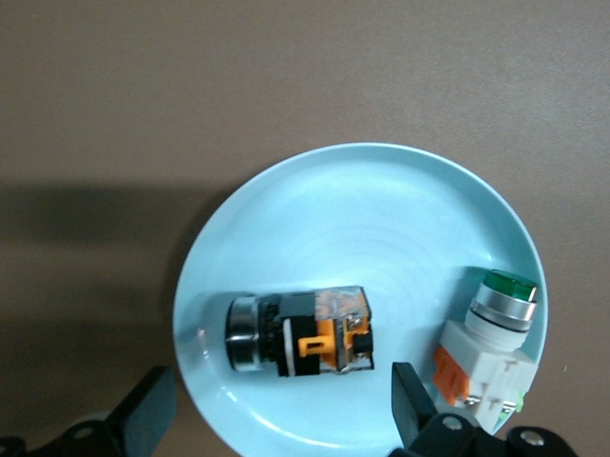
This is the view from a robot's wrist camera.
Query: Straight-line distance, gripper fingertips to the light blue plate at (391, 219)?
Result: 89 mm
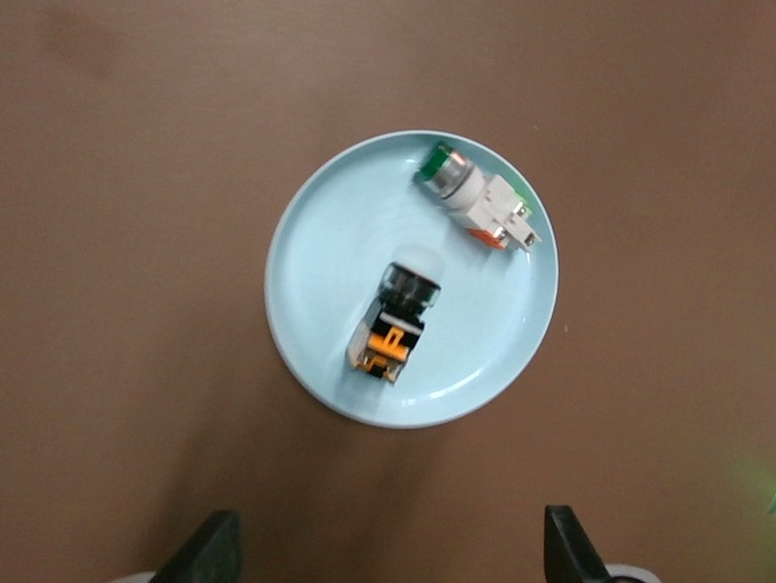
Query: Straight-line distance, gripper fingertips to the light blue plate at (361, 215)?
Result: 196 mm
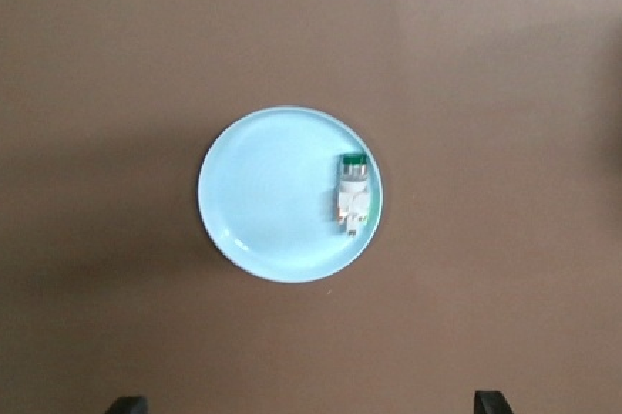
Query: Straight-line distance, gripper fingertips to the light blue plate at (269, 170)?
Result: 411 mm
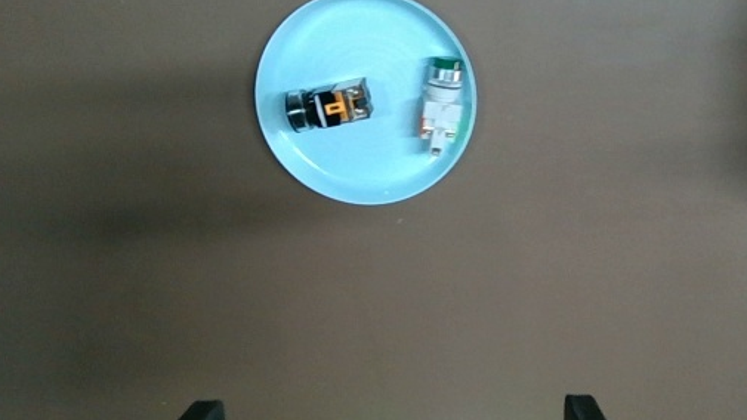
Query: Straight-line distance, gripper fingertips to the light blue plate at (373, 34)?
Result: 371 mm
